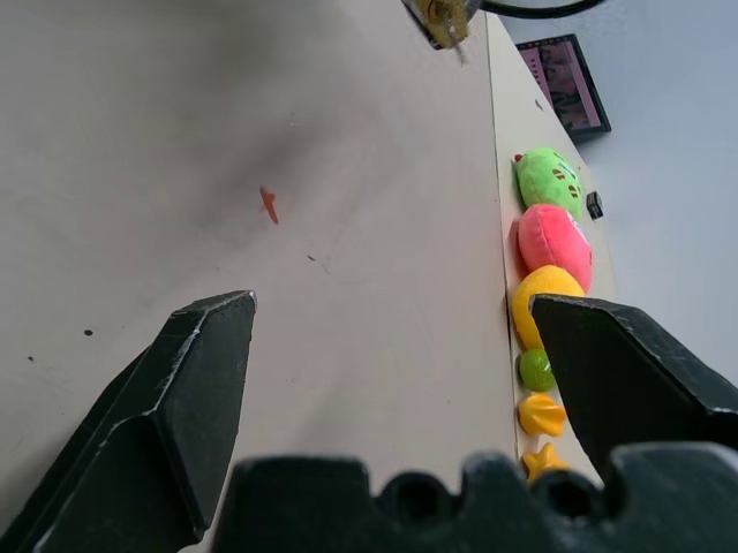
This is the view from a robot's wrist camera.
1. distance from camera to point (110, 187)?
Around 5.5 in.
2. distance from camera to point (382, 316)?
Around 8.9 in.
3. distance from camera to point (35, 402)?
Around 4.3 in.
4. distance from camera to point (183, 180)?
Around 6.3 in.
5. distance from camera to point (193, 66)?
Around 7.0 in.
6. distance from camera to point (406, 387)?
Around 8.9 in.
